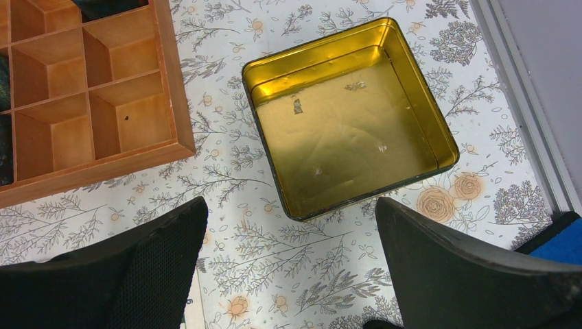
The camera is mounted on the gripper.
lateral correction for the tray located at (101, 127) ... Left
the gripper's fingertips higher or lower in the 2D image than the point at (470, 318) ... Higher
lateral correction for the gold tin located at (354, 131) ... Right
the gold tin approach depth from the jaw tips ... 16.2 centimeters
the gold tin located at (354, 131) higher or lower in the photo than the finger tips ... Higher
